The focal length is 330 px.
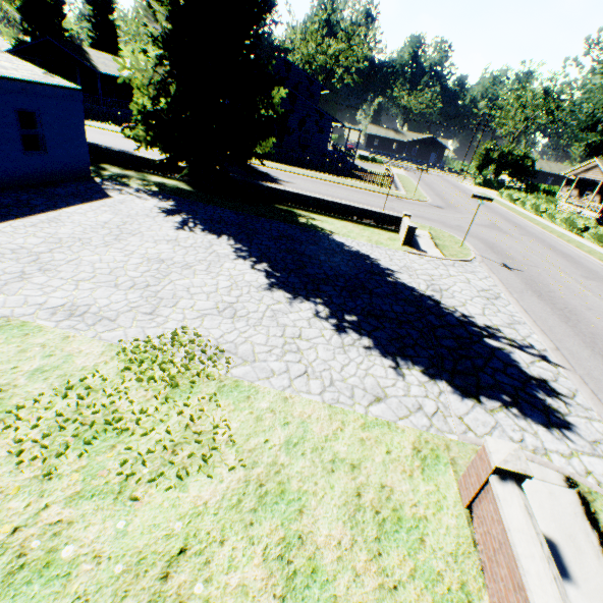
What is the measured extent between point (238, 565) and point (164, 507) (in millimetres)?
1048

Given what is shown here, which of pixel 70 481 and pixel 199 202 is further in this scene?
pixel 199 202

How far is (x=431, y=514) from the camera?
414cm

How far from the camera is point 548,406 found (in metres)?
6.40

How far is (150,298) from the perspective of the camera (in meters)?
7.35

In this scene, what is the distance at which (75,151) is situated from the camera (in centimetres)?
1438

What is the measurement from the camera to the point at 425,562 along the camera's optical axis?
3.64 m

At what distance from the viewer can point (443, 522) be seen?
4082 mm

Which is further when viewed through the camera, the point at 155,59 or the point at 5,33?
the point at 5,33

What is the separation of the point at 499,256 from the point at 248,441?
1668 centimetres

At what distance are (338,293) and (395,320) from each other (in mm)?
1764

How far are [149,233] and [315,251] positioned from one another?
5617mm

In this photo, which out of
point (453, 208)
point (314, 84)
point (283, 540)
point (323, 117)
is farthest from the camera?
point (314, 84)

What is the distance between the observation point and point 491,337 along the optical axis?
334 inches

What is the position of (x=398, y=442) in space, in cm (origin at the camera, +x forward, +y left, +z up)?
(506, -153, -221)

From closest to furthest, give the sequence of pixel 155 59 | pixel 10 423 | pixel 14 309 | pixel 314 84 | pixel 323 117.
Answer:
pixel 10 423 → pixel 14 309 → pixel 155 59 → pixel 323 117 → pixel 314 84

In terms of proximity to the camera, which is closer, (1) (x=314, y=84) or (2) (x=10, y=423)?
(2) (x=10, y=423)

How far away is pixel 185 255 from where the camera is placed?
971 centimetres

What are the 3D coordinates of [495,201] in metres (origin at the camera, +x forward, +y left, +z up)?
(38.83, -23.33, 12.04)

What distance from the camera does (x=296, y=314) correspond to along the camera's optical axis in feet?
25.9

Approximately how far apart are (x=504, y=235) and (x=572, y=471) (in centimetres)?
1998

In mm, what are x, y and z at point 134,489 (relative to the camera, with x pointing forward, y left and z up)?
(3758, 1910, -2161)

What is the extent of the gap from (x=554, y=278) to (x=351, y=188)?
16.5 m
